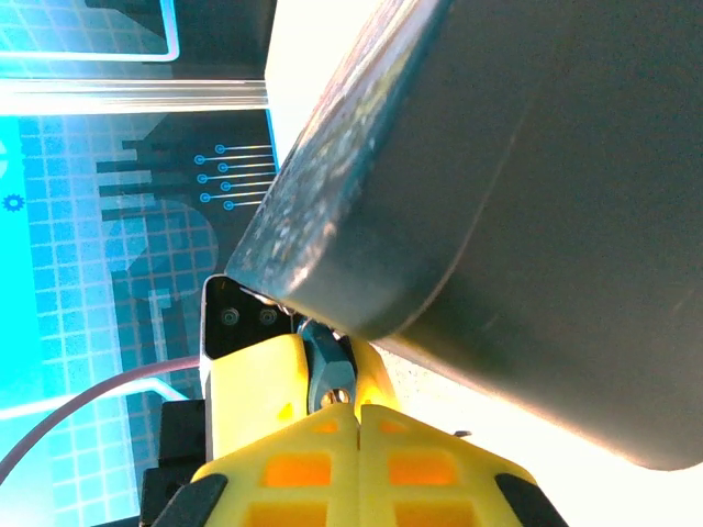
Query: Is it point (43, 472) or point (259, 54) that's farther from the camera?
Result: Point (259, 54)
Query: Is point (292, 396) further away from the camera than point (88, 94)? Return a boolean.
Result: False
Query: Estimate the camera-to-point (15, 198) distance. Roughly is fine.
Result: About 0.68 m
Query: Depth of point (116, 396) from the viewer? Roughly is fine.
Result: About 0.67 m
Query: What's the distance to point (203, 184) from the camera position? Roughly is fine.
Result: About 0.78 m
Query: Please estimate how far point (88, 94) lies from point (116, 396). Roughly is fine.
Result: About 0.51 m
